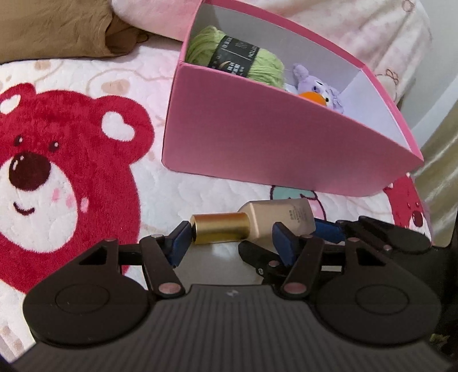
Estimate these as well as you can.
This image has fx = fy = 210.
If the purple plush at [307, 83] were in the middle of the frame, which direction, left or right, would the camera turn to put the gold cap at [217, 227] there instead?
left
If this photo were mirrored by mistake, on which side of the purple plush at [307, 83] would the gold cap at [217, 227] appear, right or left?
right
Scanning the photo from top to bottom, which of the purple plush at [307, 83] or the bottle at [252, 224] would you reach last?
the bottle
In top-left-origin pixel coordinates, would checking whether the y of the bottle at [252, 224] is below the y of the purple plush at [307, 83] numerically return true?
no
